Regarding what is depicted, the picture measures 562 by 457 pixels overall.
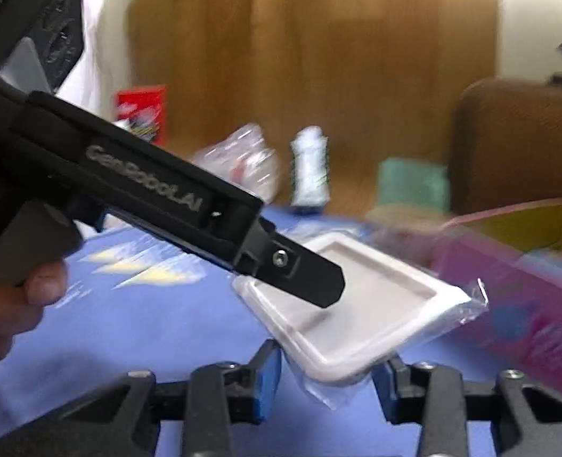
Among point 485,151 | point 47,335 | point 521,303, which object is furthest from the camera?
point 485,151

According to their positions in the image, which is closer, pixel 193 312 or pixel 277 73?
pixel 193 312

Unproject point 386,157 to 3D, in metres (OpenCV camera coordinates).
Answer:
(0.159, -0.109, 0.582)

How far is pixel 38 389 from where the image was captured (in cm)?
18.4

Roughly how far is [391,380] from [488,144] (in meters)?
0.472

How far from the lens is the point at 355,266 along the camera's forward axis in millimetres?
155

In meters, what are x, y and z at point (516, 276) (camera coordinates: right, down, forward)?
(0.142, 0.028, 0.207)

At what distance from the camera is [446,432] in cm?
6.1

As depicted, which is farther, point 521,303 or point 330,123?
point 330,123

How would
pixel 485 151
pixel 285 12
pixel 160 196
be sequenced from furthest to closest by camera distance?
pixel 285 12
pixel 485 151
pixel 160 196

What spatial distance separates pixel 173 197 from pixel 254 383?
5.3cm

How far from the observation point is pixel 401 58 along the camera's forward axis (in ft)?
1.737

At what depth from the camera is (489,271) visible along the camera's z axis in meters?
0.227

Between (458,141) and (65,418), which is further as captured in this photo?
(458,141)

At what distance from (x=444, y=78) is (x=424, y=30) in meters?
0.080

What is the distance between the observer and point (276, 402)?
19.1 cm

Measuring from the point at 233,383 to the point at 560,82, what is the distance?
55.9 centimetres

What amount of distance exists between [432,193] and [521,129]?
0.160 meters

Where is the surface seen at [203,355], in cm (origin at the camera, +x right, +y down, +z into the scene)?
(-4.8, 7.7, 23.0)

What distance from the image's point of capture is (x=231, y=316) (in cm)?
27.8

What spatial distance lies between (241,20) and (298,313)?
2.156 feet

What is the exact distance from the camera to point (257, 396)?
0.090m

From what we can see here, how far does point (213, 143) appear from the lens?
0.746 metres
